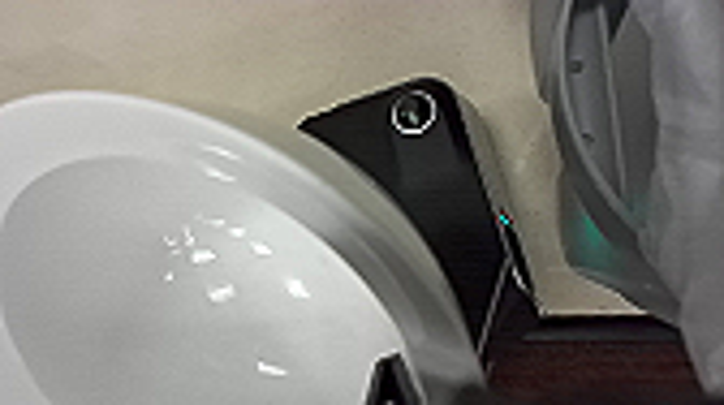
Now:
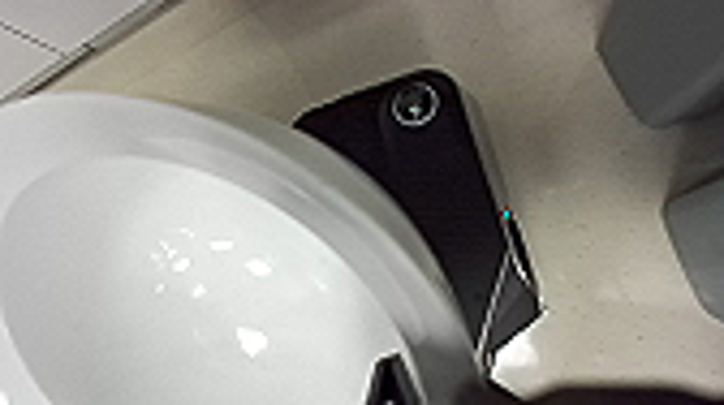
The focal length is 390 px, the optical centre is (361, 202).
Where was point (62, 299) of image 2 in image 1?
[94, 299]
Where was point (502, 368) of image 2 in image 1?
hidden
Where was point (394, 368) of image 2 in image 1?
on the gripper
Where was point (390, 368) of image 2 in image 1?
on the gripper
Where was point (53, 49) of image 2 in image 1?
out of view
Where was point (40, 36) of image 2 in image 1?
out of view
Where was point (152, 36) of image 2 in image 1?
out of view
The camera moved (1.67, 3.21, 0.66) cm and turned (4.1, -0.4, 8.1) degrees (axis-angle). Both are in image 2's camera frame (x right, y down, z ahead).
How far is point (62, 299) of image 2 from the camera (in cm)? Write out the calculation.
In image 1: (94, 299)
Lens distortion: small
Without the rotation = (94, 299) rotated by (-4.1, 0.4, -8.1) degrees = (110, 366)
Parallax in y = 366 − 299 = 67 px
Pixels from centre = 366 − 202 = 164 px
Depth = (focal length × move down − pixels from centre × move ahead) / parallax = (390 × 3.21 − 164 × 0.66) / 67 = (1251.9 − 108.24) / 67 = 1143.66 / 67 = 17.1 cm
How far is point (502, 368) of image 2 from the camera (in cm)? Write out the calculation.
In image 1: hidden, so can't triangulate
Depth by eye ≈ 67.9 cm
